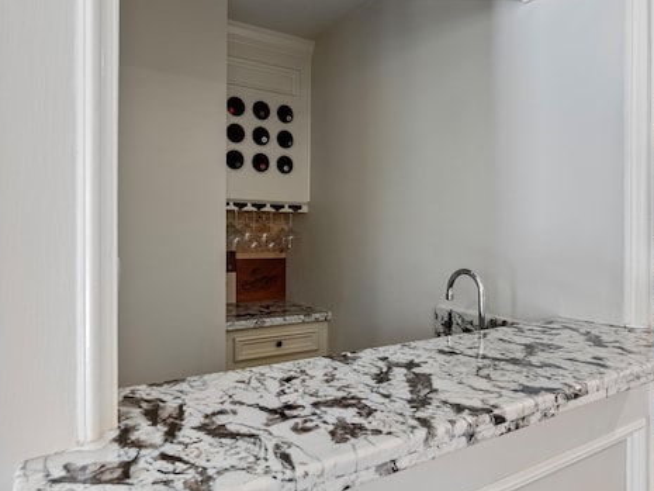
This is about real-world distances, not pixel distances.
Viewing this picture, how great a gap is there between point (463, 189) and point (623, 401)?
937 millimetres

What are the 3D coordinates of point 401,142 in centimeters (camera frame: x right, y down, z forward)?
(36, -49, 223)

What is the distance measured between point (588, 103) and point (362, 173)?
1.31 meters

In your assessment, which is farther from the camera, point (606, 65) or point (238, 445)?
point (606, 65)

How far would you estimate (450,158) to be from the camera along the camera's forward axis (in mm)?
1934

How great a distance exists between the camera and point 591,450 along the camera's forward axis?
1.12 metres

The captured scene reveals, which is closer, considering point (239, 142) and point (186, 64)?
point (186, 64)

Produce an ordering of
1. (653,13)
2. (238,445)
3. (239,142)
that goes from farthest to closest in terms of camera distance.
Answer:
(239,142) > (653,13) > (238,445)

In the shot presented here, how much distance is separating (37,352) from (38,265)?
106mm

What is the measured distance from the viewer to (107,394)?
637 millimetres

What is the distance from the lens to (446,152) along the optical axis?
6.42ft

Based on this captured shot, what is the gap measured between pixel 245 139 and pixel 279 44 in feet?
2.12

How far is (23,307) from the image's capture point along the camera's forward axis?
1.89 ft

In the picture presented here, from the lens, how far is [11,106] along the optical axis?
0.56 metres

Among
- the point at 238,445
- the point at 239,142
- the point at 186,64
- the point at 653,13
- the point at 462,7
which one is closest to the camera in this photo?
the point at 238,445

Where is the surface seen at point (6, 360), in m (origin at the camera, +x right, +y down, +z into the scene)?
(-0.38, 0.14, 0.57)

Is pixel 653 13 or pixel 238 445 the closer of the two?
pixel 238 445

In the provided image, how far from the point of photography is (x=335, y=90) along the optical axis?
278 cm

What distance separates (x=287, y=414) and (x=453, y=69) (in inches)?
65.3

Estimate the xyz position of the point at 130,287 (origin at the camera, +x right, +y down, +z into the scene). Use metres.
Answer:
(-0.89, 0.19, 2.14)

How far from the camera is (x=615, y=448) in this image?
119 cm

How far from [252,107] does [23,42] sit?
2.37 m

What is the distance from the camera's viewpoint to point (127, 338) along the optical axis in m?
2.11
